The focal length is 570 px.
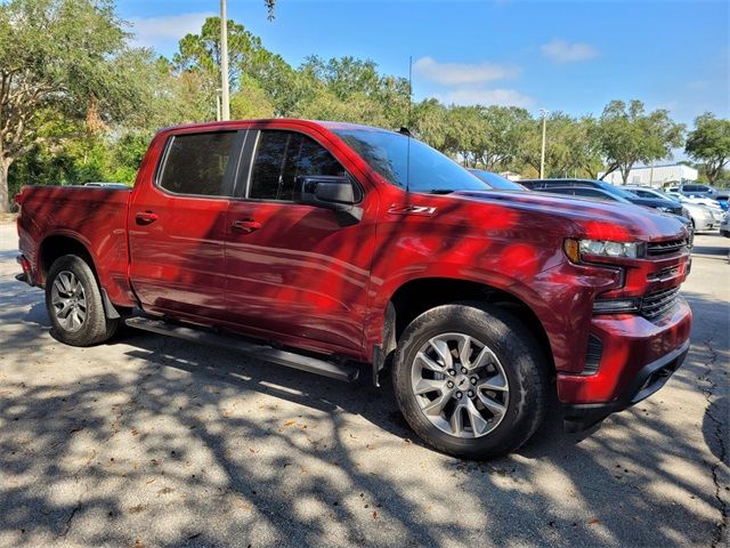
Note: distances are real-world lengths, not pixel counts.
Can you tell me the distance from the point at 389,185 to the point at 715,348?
12.8 feet

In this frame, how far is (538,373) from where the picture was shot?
297 cm

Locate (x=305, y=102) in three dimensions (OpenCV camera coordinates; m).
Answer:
(-6.25, -17.93, 59.97)

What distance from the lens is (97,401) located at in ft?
13.0

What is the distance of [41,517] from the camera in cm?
263

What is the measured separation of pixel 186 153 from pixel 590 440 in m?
3.47

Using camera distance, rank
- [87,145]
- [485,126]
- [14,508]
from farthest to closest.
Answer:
[485,126]
[87,145]
[14,508]

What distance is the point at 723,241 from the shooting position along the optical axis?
656 inches

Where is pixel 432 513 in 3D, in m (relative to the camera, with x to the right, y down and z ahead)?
(0.32, 1.13, 2.72)

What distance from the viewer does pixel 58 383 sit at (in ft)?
14.1

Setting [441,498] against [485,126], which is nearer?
[441,498]

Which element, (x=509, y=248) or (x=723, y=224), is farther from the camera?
(x=723, y=224)

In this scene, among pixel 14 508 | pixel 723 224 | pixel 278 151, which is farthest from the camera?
pixel 723 224

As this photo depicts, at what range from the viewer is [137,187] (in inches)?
178

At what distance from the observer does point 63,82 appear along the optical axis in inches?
858

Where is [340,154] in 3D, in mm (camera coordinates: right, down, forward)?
(-154, -749, 3607)

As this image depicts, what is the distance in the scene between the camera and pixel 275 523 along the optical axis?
8.63 ft

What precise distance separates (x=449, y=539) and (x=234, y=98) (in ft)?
155

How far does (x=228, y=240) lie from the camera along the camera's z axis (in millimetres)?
3926

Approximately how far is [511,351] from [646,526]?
3.24 ft

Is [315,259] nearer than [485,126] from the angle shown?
Yes

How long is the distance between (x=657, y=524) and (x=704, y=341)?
3.60 meters

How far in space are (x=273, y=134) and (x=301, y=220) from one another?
2.45 ft
